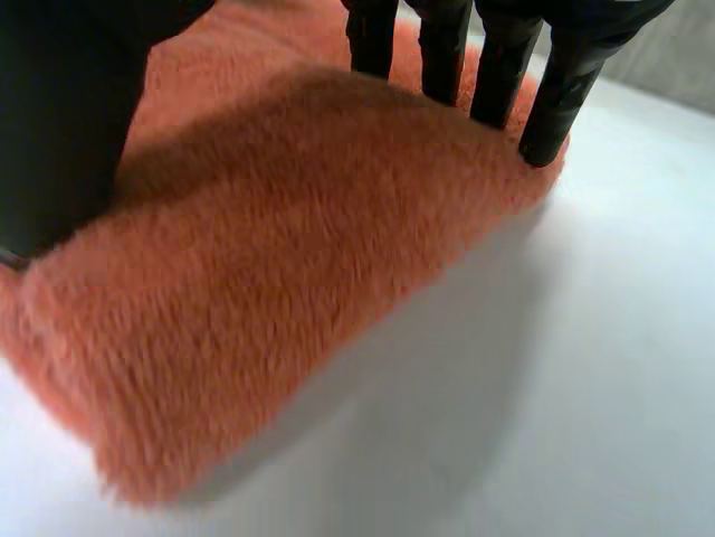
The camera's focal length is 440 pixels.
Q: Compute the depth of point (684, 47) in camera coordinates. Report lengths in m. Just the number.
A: 0.458
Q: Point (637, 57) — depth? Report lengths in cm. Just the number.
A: 48.8
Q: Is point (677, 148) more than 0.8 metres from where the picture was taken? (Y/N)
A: N
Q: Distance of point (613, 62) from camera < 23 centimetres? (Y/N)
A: N
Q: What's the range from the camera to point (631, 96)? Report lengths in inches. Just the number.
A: 17.9
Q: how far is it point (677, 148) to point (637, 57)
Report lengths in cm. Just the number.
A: 23.2
